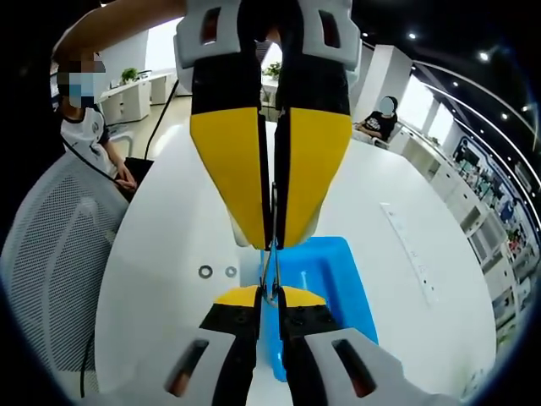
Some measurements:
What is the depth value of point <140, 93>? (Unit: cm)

roughly 194.3cm

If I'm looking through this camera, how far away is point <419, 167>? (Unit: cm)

roughly 238.5cm

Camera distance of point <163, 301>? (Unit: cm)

roughly 17.2cm

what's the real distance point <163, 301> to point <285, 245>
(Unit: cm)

roughly 20.7cm

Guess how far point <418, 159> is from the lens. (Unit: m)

roughly 2.294m

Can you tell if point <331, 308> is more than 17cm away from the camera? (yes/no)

yes

